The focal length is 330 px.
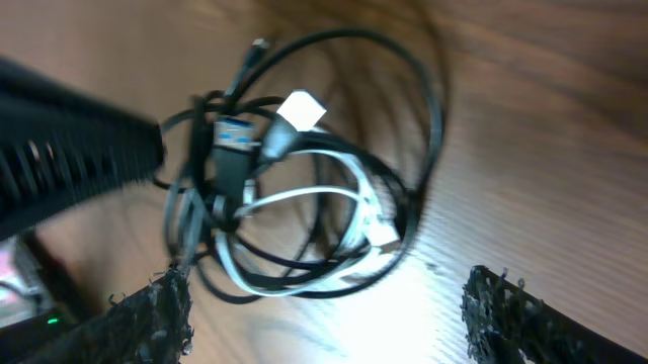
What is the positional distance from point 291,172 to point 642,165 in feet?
0.604

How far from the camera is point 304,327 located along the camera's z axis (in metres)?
0.237

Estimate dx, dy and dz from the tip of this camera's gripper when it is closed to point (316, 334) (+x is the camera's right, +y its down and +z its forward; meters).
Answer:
(-0.003, 0.074, 0.136)

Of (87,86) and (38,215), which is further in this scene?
(87,86)

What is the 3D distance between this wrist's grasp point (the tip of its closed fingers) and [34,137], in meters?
0.097

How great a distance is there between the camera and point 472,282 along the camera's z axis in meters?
0.088

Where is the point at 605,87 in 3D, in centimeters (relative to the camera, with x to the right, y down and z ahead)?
(12.4, -4.0, 14.1)

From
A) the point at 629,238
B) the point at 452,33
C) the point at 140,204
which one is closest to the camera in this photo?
the point at 629,238

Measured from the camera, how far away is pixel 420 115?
18.4 centimetres

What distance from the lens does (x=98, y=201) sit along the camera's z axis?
0.389m

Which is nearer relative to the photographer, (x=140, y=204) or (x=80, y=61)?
(x=140, y=204)

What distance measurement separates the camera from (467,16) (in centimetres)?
16.8

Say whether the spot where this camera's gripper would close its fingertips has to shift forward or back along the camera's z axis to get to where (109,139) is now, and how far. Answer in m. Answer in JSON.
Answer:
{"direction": "forward", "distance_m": 0.019}

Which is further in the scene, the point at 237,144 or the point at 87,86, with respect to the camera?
the point at 87,86

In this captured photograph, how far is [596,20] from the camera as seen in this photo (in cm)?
14.2

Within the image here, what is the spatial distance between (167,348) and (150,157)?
7.3cm

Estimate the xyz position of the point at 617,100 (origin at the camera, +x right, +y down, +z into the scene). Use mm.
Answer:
(127, -34, 140)

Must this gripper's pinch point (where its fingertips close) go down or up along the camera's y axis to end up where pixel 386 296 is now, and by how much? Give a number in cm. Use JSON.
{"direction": "down", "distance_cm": 3.7}

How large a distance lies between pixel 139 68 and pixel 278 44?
0.180 metres

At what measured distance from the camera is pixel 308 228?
0.752ft

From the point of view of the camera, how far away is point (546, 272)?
0.157 m

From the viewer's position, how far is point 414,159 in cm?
18.7

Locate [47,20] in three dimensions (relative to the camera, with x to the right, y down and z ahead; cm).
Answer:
(-36.6, -21.3, 43.5)

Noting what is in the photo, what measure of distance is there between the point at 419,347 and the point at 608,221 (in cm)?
11.6

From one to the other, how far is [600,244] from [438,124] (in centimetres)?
9.1

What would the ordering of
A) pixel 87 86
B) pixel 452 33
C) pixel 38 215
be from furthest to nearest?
1. pixel 87 86
2. pixel 452 33
3. pixel 38 215

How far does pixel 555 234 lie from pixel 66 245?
546mm
